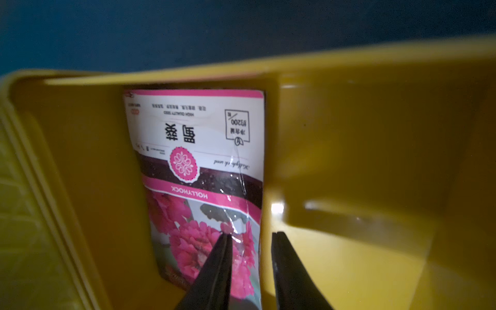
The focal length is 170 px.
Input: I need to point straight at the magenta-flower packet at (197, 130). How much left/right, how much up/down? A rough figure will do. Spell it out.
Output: thirty-two millimetres left and fifty-five millimetres up
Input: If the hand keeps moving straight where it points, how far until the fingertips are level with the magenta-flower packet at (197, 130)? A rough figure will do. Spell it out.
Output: twenty-four millimetres
